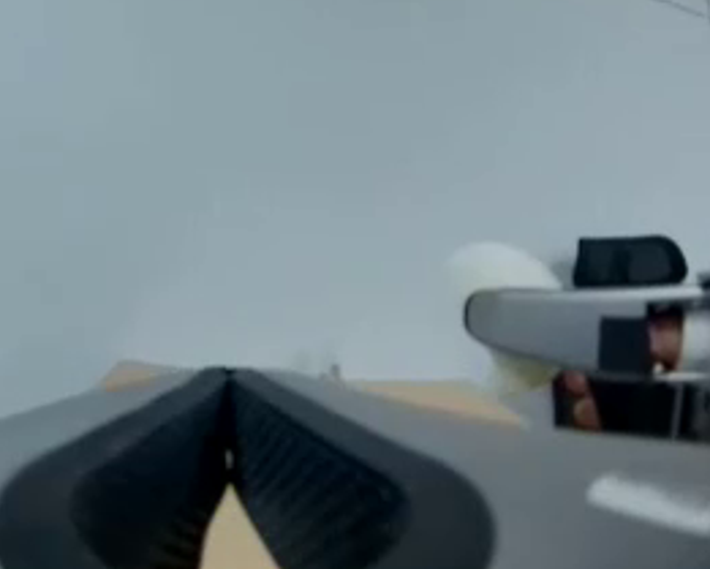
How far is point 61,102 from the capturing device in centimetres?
80.8

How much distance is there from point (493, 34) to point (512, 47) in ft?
0.243

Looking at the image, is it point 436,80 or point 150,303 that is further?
point 436,80

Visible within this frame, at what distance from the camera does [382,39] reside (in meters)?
1.051

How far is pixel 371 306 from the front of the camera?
1.119 metres

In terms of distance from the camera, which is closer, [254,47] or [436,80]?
[254,47]

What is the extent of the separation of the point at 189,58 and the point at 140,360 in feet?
2.669

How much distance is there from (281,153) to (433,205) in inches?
17.03

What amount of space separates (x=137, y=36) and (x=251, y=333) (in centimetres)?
85.9

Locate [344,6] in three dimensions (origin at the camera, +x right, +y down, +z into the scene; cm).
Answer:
(1.6, -76.5, 100.8)

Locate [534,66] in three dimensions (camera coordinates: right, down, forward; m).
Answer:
(0.599, -0.630, 1.203)

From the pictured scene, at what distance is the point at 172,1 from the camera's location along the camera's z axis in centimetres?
86.0

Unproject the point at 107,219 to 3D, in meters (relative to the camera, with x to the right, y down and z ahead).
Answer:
(-0.609, -0.143, 0.892)

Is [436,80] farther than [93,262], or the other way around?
[436,80]

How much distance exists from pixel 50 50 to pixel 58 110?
0.191 m

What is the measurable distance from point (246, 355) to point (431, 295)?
0.506m

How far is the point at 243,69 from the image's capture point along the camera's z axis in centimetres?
94.7

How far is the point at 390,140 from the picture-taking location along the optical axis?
108.6 centimetres

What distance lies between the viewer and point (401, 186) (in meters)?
1.108

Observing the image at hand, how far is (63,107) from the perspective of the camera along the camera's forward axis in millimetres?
813

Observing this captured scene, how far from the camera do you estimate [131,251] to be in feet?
3.025
